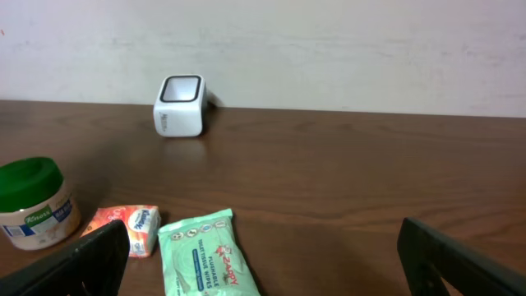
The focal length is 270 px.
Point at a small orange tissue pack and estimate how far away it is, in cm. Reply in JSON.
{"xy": [140, 216], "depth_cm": 28.7}
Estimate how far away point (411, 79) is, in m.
0.540
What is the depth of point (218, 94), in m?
0.612
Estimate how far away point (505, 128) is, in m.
0.517
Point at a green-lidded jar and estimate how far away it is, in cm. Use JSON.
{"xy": [39, 210], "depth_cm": 27.0}
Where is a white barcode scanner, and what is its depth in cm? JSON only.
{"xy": [179, 106], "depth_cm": 47.7}
